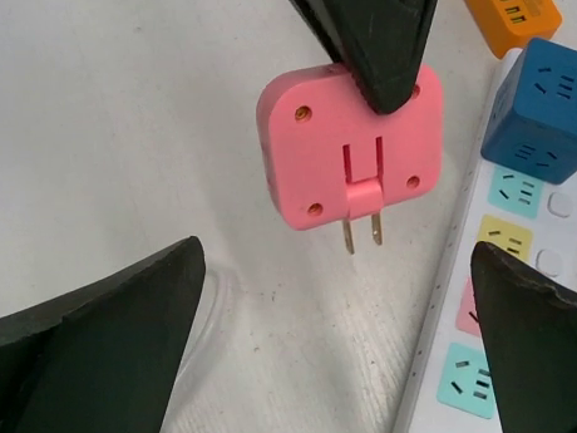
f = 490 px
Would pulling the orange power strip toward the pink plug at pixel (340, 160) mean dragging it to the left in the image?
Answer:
yes
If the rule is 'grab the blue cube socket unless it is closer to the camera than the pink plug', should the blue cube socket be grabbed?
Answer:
yes
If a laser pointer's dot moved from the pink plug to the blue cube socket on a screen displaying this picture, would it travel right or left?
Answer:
right
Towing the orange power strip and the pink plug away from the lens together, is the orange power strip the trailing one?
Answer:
no
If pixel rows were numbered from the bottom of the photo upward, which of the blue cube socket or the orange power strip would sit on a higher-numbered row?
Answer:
the orange power strip
